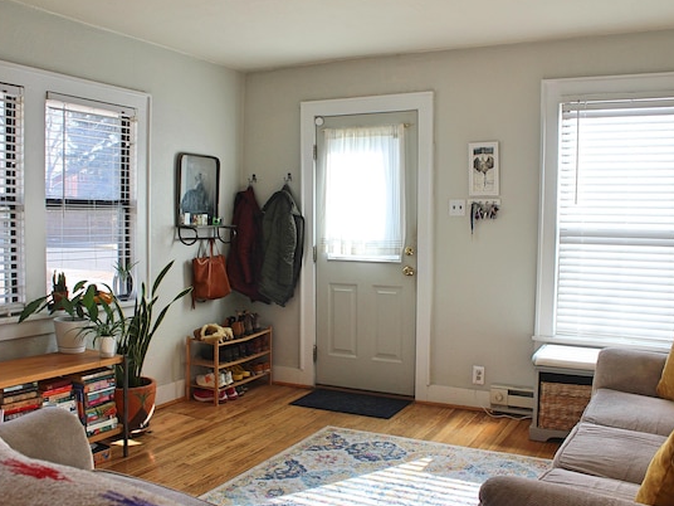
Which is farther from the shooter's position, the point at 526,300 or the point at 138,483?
the point at 526,300

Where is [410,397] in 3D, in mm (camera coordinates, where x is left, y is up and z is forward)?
(-533, -1044, 4954)

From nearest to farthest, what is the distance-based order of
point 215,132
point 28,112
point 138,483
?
point 138,483 → point 28,112 → point 215,132

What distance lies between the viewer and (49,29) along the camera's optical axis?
3.78 m

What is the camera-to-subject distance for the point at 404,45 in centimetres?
457

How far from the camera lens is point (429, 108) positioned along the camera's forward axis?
4743 millimetres

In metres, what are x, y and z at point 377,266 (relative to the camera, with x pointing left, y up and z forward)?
(-0.30, -0.10, 4.98)

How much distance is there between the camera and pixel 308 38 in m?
4.35

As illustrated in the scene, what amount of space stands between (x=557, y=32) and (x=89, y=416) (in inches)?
138

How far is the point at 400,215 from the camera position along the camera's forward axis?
4.89 meters

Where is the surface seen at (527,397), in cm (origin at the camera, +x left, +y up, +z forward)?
(-126, -95, 452)

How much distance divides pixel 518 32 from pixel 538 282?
62.1 inches

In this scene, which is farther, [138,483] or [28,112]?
[28,112]

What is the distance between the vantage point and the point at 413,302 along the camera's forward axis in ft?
16.0

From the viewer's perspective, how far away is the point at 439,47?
4.59 m

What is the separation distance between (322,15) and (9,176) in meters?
1.91

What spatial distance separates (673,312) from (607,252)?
0.52 meters

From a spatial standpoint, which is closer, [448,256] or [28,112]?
[28,112]

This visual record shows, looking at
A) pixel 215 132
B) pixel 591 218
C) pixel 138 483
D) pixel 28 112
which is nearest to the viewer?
pixel 138 483

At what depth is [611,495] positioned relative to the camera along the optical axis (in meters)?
2.10

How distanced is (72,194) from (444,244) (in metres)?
2.45

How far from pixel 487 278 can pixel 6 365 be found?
2.98m

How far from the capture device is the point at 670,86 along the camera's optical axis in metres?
4.11
